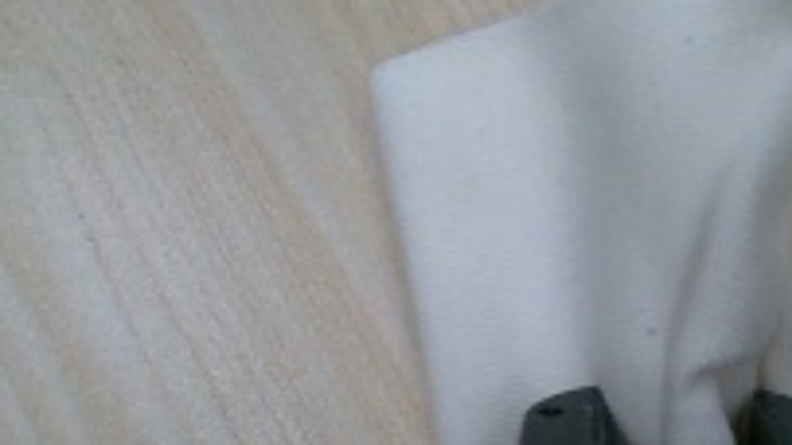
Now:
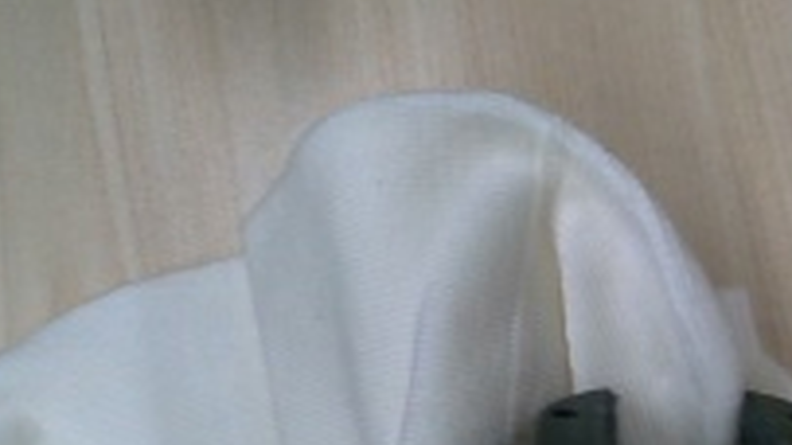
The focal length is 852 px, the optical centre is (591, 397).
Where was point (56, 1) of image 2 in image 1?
out of view
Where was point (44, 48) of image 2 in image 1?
out of view
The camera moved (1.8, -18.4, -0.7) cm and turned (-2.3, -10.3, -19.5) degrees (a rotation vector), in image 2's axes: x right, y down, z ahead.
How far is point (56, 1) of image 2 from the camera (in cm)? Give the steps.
In image 1: out of view, so can't triangulate
Estimated depth ≈ 15.5 cm
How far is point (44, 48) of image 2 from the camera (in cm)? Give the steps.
In image 1: out of view, so can't triangulate
Estimated depth ≈ 15.5 cm
